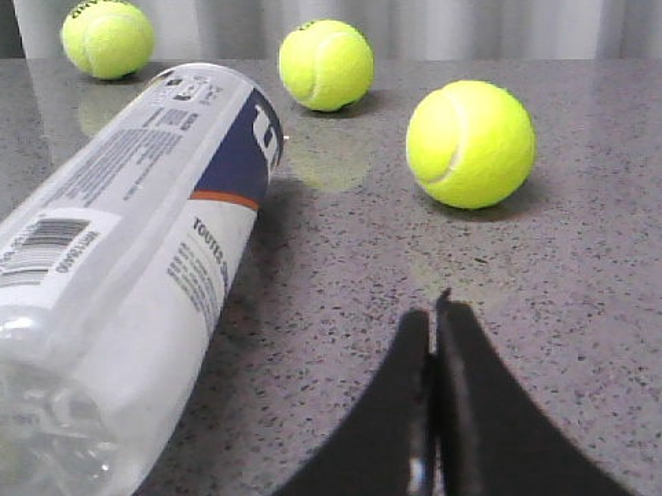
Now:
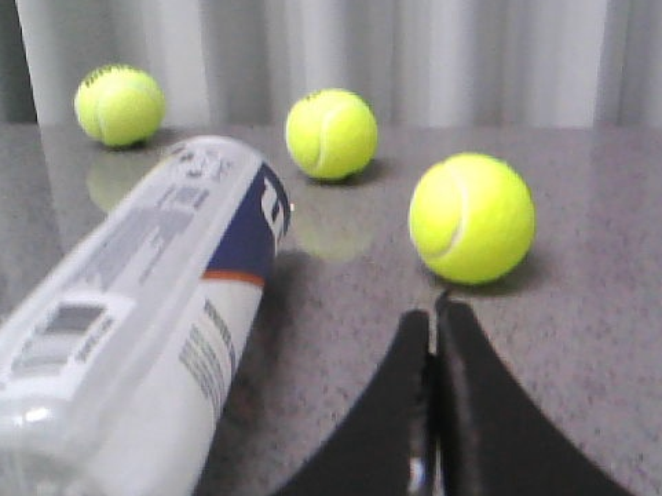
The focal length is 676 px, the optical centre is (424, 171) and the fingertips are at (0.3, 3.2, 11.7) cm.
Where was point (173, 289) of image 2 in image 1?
[160, 206]
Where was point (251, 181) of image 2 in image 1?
[241, 105]
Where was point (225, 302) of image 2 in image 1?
[215, 221]
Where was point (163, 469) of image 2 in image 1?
[153, 377]
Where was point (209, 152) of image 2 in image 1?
[198, 77]
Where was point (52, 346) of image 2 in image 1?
[33, 257]
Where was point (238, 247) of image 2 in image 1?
[229, 169]
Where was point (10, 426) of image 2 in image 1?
out of view
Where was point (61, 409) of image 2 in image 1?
[42, 319]
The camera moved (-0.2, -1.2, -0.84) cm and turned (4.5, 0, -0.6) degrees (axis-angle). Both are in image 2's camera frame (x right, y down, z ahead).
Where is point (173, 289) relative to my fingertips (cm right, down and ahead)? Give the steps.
Match in image 1: (160, 206)
Lens distortion: small
Corrected for the turn = (160, 206) rotated by (-4.5, 0, 0.6) degrees = (158, 257)
Shift in y = 257 − 289 = -32 px
Pixels from centre = 257 − 171 = 86 px
Depth = (focal length × move down − pixels from centre × move ahead) ÷ shift = (676 × (-1.2) − 86 × (-0.84)) ÷ (-32) = (-811.2 − (-72.24)) ÷ (-32) = -738.96 ÷ (-32) = 23.1 cm
Right of the camera = (x − centre x) × depth ÷ focal length = (173 − 424) × 23.1 ÷ 676 = -8.6 cm
Down from the camera = (y − centre y) × depth ÷ focal length = (289 − 171) × 23.1 ÷ 676 = 4.0 cm
Offset = (right, down, depth) − fingertips = (-8.6, 4.0, 23.1) − (0.3, 3.2, 11.7) = (-8.9, 0.8, 11.4) cm
Would closing now pinch that exact spot? no
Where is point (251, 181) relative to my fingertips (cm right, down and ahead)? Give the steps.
Match in image 1: (241, 105)
Lens distortion: small
Corrected for the turn = (241, 105) rotated by (-4.5, 0, 0.6) degrees = (242, 156)
Shift in y = 156 − 181 = -25 px
Pixels from centre = 156 − 171 = -15 px
Depth = (focal length × move down − pixels from centre × move ahead) ÷ shift = (676 × (-1.2) − (-15) × (-0.84)) ÷ (-25) = (-811.2 − 12.6) ÷ (-25) = -823.8 ÷ (-25) = 33.0 cm
Right of the camera = (x − centre x) × depth ÷ focal length = (251 − 424) × 33.0 ÷ 676 = -8.4 cm
Down from the camera = (y − centre y) × depth ÷ focal length = (181 − 171) × 33.0 ÷ 676 = 0.5 cm
Offset = (right, down, depth) − fingertips = (-8.4, 0.5, 33.0) − (0.3, 3.2, 11.7) = (-8.7, -2.7, 21.3) cm
Would closing now pinch that exact spot? no
